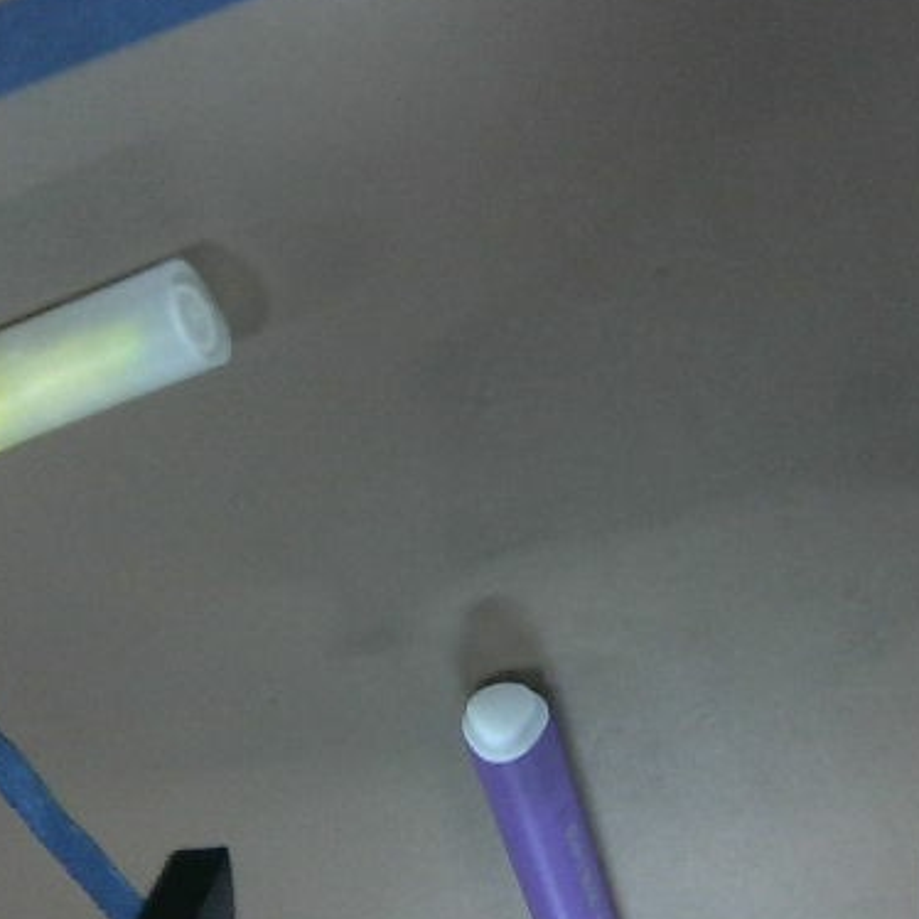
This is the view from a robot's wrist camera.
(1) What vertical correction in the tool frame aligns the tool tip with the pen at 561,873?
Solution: Move 2.6cm down.
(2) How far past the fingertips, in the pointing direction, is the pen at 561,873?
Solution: It's 4.9cm.
